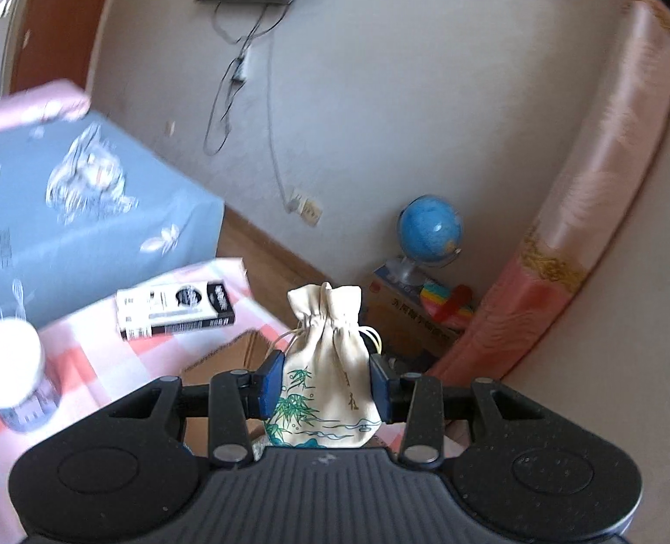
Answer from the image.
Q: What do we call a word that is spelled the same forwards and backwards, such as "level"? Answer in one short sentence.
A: Such a word is called a palindrome.
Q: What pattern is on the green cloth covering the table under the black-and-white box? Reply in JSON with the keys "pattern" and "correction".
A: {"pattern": "checked", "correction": "The cloth is pink and white, not green."}
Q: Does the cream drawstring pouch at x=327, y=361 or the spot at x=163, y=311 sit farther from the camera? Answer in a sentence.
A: The spot at x=163, y=311 lies farther out.
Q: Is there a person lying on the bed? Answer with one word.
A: No
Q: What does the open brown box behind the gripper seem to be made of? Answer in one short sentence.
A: It seems to be made of cardboard.
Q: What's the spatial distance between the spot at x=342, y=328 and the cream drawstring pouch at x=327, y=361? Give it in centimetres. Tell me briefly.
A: roughly 1.6 centimetres
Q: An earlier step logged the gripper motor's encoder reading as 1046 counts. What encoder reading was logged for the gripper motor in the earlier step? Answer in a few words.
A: 1046 counts
